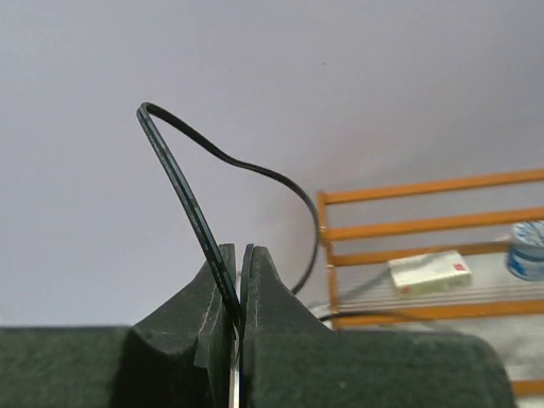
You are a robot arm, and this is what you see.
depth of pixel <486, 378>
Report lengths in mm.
Looking through the camera, pixel <486, 378> is about 32 mm away.
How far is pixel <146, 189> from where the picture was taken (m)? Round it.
In this image, the depth of pixel <146, 189> is roughly 0.59 m.
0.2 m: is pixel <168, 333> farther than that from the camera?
no
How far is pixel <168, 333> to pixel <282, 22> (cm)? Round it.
The straight-line distance between pixel <168, 333> and pixel <282, 22> is 52 cm.
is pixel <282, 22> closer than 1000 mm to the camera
yes
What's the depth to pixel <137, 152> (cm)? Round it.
Relative to the camera, pixel <137, 152> sits at a depth of 56 cm.
